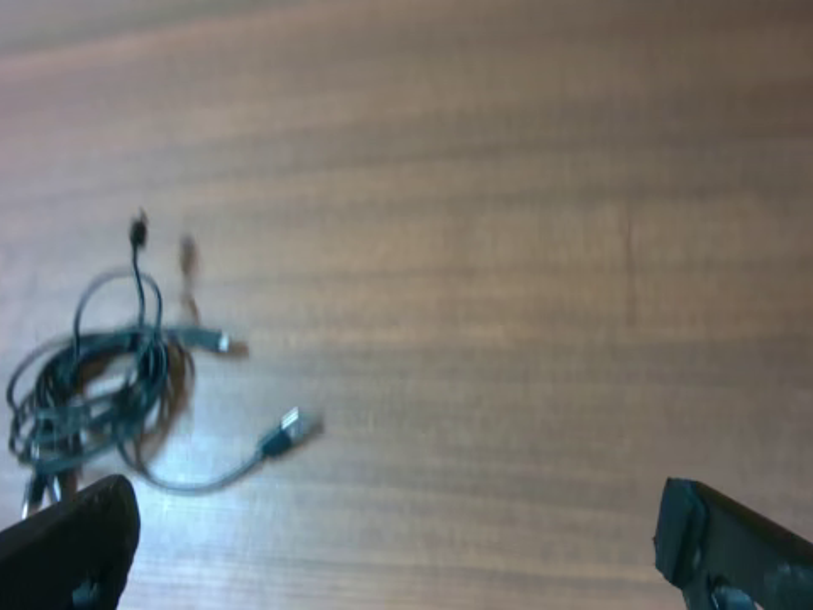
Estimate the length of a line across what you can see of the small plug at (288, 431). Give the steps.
True span ≈ 3.4 cm
Opposite edges: (261, 453), (308, 417)
Apparent span = sqrt((308 - 261)^2 + (453 - 417)^2) = 59 px
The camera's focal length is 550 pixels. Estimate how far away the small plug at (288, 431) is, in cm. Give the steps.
Depth = focal length * true span / apparent span = 550 * 3.4 / 59 = 31.7 cm
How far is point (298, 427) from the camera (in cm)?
32.4
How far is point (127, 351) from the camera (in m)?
0.37
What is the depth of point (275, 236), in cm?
40.2
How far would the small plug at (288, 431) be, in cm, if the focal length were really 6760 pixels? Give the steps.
Depth = focal length * true span / apparent span = 6760 * 3.4 / 59 = 389.6 cm
